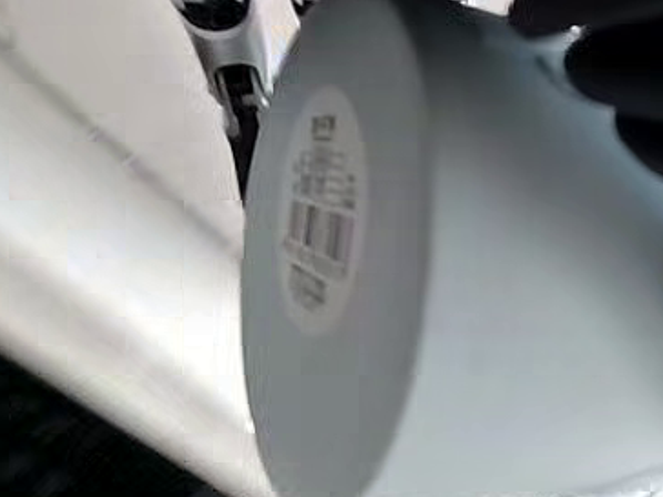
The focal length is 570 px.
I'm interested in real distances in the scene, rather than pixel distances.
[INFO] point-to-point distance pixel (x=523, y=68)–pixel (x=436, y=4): 0.015 meters
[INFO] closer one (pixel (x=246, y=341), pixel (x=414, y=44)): Pixel (x=414, y=44)
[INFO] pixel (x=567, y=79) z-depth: 0.069 meters
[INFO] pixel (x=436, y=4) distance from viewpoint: 0.078 meters
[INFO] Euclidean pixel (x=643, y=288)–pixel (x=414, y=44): 0.045 meters
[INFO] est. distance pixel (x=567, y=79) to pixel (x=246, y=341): 0.072 meters
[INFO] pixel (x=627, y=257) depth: 0.071 meters
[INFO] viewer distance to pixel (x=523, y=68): 0.076 meters
